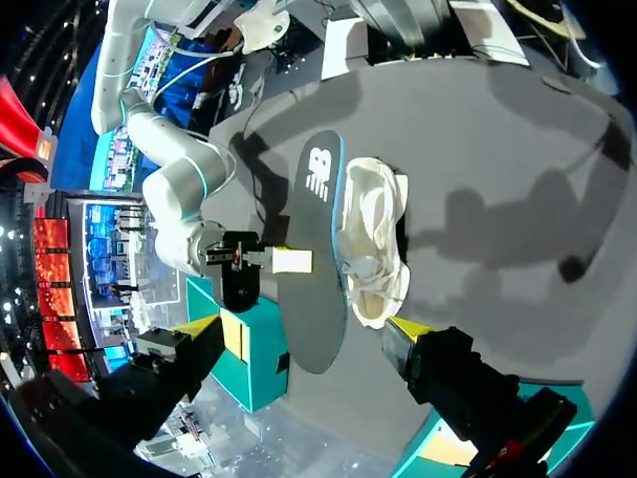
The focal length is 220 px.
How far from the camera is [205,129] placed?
8.062 ft

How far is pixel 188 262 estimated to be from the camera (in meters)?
0.30

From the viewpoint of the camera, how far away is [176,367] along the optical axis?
0.06 m

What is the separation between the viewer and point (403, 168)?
37.7 cm

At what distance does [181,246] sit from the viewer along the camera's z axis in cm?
30.5

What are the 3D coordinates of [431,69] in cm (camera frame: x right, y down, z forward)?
(23.8, -35.4, 31.7)

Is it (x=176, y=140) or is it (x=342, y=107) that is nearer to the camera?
(x=176, y=140)

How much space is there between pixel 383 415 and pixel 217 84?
3786mm

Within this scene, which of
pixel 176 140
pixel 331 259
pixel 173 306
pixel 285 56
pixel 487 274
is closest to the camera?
pixel 331 259

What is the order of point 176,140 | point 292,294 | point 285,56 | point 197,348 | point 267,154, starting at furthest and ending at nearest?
point 285,56 → point 267,154 → point 176,140 → point 292,294 → point 197,348

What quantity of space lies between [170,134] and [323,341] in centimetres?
46.0

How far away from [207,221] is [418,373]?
0.35 meters

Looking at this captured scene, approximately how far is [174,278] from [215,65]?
367.3 centimetres

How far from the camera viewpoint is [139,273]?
14.446 feet

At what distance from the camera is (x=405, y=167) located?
374 millimetres

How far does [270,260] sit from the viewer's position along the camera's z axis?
0.23m

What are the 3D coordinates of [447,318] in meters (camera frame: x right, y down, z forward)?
(0.228, 0.138, 0.325)

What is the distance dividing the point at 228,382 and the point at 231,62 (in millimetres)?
3616

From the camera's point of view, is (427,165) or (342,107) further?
(342,107)

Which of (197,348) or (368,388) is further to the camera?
(368,388)

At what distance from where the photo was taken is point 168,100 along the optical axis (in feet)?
5.43

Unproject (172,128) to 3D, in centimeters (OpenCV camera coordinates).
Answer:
(-30.6, -23.5, 35.0)

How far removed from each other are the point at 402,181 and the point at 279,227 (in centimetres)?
32.9
